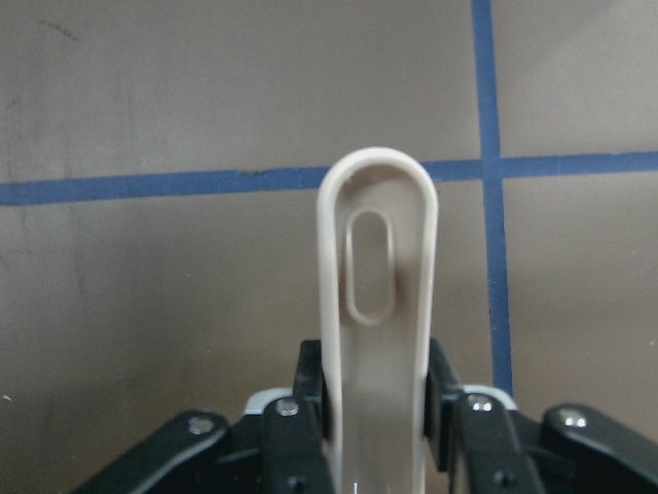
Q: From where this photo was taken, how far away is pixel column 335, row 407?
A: 14.4 centimeters
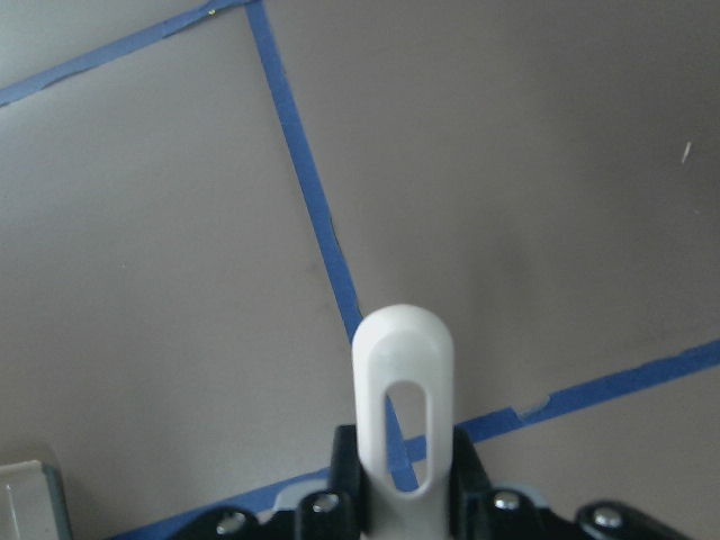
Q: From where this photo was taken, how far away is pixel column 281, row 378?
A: 24.4 centimeters
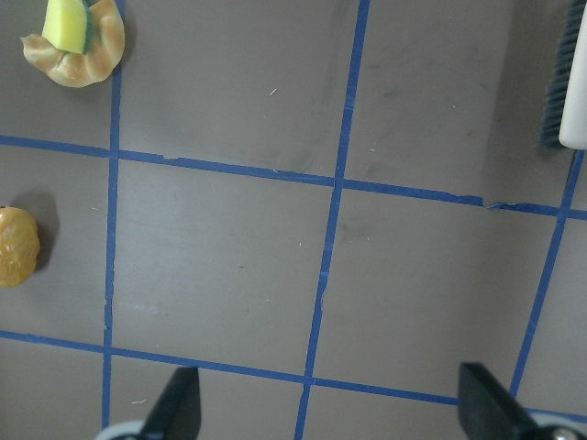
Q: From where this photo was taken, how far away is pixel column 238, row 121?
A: 44.9 centimeters
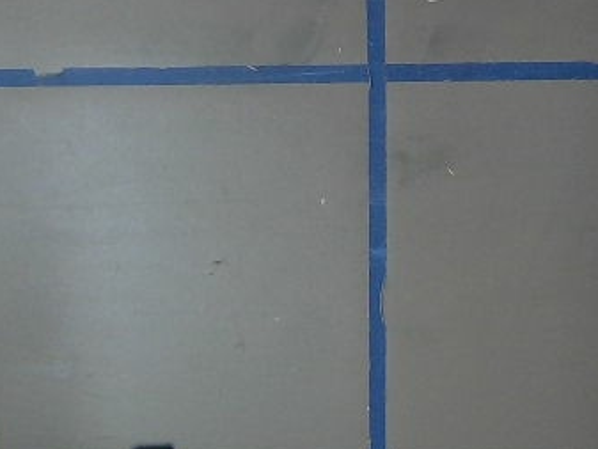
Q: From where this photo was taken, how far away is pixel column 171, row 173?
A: 47.7 centimeters
